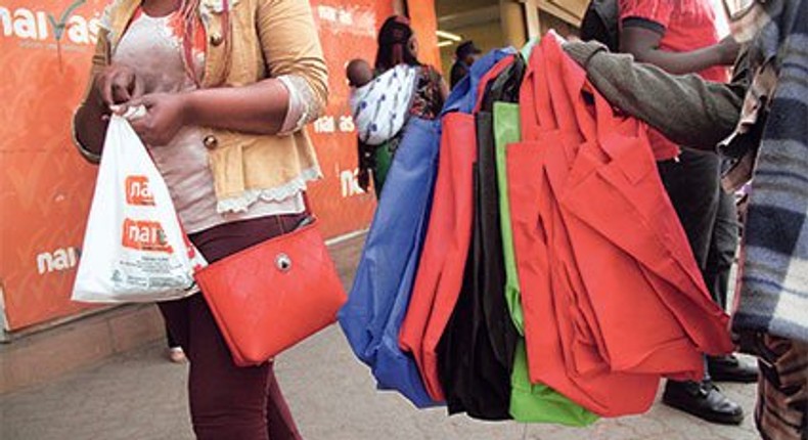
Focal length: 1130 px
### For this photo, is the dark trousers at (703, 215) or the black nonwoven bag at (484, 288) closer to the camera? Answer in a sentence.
Looking at the dark trousers at (703, 215) and the black nonwoven bag at (484, 288), the camera sits closer to the black nonwoven bag.

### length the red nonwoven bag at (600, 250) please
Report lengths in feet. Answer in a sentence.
Physically, the red nonwoven bag at (600, 250) is about 2.0 feet in length.

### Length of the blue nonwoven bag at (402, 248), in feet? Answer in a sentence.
Physically, the blue nonwoven bag at (402, 248) is about 2.0 feet in length.

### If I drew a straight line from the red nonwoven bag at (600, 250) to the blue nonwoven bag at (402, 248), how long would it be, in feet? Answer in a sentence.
A string stretched from the red nonwoven bag at (600, 250) to the blue nonwoven bag at (402, 248) would measure 1.1 feet.

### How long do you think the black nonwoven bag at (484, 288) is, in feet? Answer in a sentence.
The physical length of the black nonwoven bag at (484, 288) comes to roughly 1.9 feet.

